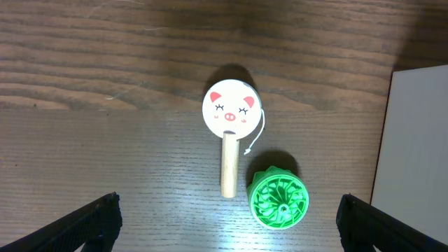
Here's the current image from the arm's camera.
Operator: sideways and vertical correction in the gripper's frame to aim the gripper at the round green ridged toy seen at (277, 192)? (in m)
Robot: Shift 0.044 m right and 0.062 m down.
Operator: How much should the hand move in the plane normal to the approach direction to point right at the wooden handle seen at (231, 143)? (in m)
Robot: It's 0.005 m right and 0.024 m down in the gripper's frame.
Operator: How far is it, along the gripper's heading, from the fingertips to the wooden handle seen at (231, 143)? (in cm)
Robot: 9.5 cm in the pointing direction.
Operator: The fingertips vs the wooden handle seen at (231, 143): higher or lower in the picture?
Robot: The fingertips are lower in the picture.
